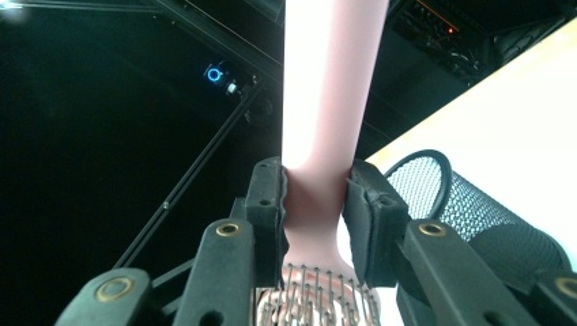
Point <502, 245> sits 163 millimetres from the camera.
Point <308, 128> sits 85 millimetres from the camera.
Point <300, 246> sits 103 millimetres from the camera.
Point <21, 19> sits 1086 millimetres from the camera.
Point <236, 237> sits 67 millimetres from the camera.
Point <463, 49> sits 1576 millimetres from the camera.
